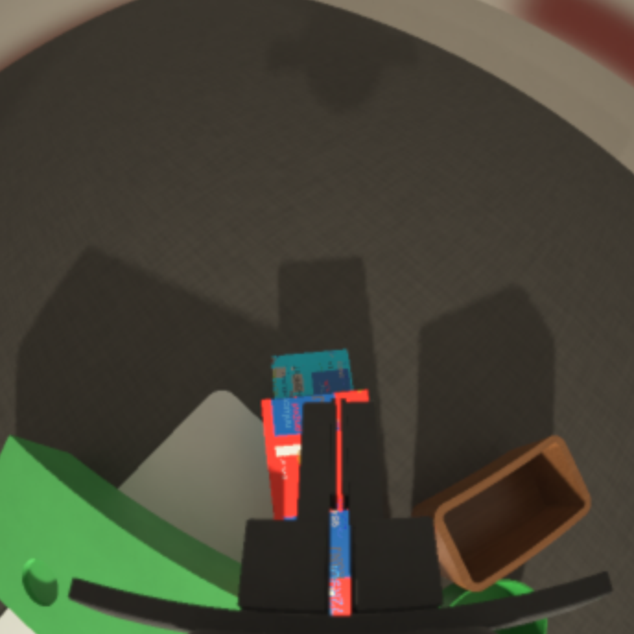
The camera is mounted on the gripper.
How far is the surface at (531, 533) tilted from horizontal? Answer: 89°.
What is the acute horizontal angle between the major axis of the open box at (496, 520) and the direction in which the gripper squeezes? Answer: 24°.
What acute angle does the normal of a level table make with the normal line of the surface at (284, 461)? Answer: 10°.
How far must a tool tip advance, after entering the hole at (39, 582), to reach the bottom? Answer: 0.6 centimeters.
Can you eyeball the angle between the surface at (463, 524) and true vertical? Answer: 90°.
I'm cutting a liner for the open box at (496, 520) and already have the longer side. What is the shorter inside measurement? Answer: 4.6 centimeters.
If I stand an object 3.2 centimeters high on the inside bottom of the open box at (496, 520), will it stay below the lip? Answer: Yes.
